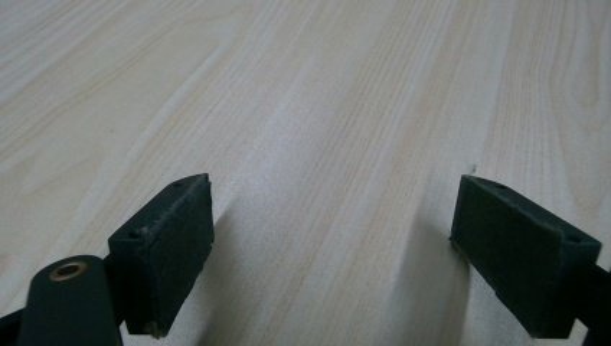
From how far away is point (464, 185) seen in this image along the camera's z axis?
8.5 cm

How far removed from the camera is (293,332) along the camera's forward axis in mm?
90

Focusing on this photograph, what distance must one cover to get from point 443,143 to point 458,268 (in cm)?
4.8

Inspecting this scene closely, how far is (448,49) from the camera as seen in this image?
0.481 feet

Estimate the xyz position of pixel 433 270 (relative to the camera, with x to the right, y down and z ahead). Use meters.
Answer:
(0.040, 0.031, 0.098)

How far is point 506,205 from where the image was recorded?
72 mm

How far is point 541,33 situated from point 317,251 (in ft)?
0.509

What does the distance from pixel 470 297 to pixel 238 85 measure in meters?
0.116

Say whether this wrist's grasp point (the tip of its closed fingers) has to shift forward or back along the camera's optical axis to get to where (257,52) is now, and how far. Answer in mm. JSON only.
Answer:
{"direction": "forward", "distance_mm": 31}

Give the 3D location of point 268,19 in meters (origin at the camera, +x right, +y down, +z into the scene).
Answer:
(-0.018, -0.077, 0.156)

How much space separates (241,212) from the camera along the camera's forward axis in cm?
10.7

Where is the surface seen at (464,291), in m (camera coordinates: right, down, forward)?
(0.049, 0.036, 0.095)

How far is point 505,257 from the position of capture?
0.072 meters

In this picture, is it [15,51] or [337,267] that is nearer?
[337,267]

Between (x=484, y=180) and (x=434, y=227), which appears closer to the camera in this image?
(x=484, y=180)

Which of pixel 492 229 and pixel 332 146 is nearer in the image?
pixel 492 229

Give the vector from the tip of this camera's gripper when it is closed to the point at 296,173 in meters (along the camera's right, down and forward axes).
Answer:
(-0.013, -0.007, 0.001)

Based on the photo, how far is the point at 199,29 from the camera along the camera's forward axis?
15.2cm

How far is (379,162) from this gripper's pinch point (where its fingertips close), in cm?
2.2

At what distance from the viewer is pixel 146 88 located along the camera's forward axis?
0.133 metres

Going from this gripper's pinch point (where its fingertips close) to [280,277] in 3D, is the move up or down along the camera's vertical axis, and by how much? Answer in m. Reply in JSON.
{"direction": "down", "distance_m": 0.025}

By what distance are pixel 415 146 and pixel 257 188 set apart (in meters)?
0.062

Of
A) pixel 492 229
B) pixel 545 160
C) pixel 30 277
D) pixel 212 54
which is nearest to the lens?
pixel 492 229

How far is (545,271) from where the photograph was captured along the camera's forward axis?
0.062 metres

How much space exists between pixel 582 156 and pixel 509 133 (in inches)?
1.07

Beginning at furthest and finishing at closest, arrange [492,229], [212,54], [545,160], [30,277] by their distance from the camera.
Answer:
1. [212,54]
2. [545,160]
3. [30,277]
4. [492,229]

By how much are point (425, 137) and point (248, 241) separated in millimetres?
78
